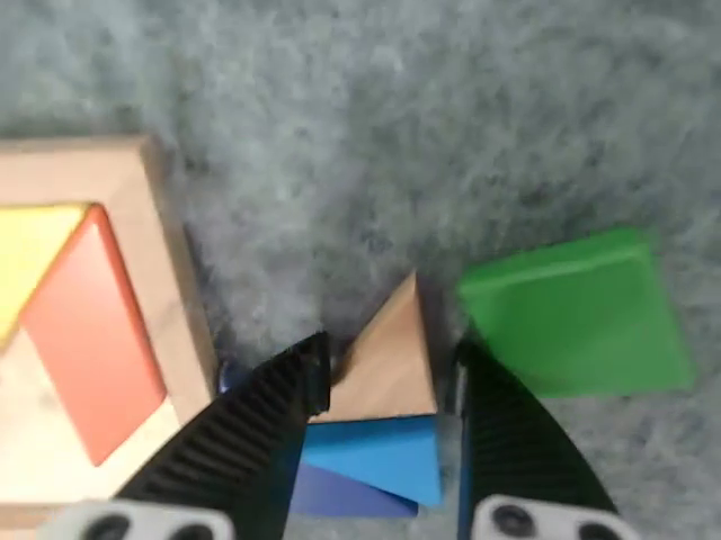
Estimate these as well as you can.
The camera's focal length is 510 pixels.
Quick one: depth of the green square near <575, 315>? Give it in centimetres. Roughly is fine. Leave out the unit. 10
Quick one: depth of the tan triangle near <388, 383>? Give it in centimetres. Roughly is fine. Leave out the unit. 12
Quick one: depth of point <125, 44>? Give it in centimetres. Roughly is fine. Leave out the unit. 9
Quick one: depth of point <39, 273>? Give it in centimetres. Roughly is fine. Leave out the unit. 10
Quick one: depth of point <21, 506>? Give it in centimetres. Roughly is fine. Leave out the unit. 16
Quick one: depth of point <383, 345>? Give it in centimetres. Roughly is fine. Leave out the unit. 11
